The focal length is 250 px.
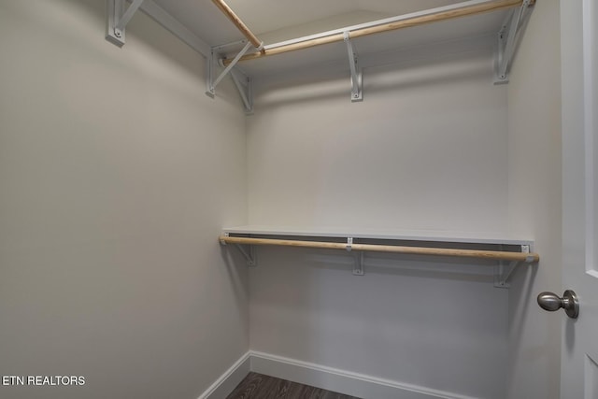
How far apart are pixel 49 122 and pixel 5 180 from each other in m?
0.22

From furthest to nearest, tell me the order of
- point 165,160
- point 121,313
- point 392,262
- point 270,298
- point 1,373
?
point 270,298, point 392,262, point 165,160, point 121,313, point 1,373

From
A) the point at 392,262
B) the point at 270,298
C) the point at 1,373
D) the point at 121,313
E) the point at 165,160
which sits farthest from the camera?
the point at 270,298

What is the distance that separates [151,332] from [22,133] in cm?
89

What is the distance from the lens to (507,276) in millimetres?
1263

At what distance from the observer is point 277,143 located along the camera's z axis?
1.75 meters

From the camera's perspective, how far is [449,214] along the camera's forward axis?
1.39m

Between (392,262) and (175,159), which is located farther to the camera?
(392,262)

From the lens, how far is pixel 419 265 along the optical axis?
1.45 metres

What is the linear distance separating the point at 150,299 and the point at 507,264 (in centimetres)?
174

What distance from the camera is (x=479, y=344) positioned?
1.36m

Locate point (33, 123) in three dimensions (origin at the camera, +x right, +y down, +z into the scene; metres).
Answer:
(-0.81, -0.23, 0.76)

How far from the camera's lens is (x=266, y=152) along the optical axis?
177cm

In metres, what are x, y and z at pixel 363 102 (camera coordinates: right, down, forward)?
(0.40, -0.60, 1.55)

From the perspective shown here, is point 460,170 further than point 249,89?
No

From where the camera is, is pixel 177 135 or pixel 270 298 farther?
pixel 270 298

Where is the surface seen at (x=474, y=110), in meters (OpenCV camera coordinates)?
(0.94, -0.48, 1.35)

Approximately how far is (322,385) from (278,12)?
2300 millimetres

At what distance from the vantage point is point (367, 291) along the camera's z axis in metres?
1.56

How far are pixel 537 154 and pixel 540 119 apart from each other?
13cm

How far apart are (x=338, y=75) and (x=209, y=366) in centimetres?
193

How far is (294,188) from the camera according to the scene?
1.71 meters

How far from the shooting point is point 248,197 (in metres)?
1.82
